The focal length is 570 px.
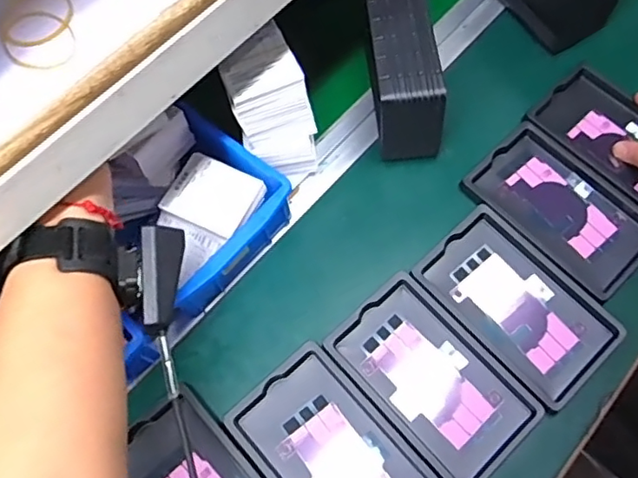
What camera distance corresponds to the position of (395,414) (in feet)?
1.43

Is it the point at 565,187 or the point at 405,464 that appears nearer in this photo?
the point at 405,464

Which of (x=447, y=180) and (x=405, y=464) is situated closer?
(x=405, y=464)

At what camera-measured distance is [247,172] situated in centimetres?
48.3

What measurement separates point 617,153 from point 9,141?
0.48 metres

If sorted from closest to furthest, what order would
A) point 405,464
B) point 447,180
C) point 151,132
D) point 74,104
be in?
point 74,104
point 405,464
point 151,132
point 447,180

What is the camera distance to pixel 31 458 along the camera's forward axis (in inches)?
11.08

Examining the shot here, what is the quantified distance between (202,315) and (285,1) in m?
0.25

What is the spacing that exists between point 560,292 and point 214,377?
0.29 m

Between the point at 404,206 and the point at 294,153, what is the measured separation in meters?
0.11

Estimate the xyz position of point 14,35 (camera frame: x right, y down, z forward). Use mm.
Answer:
(-159, -107, 317)

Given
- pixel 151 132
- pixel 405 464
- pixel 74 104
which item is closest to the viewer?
pixel 74 104

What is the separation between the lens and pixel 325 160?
1.750 feet

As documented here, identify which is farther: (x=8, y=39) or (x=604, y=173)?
(x=604, y=173)

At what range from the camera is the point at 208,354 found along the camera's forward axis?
46.9 centimetres

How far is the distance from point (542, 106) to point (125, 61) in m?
0.37

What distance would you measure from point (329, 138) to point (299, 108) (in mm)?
68

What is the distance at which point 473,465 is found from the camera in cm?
41.8

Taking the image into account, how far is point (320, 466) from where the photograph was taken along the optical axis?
433 mm

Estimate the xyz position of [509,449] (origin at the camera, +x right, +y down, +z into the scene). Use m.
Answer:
(0.144, 0.160, 0.421)

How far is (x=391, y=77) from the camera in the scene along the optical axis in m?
0.45

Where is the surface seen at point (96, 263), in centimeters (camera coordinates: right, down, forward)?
(-13.0, 1.4, 34.9)

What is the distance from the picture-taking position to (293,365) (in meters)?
0.45
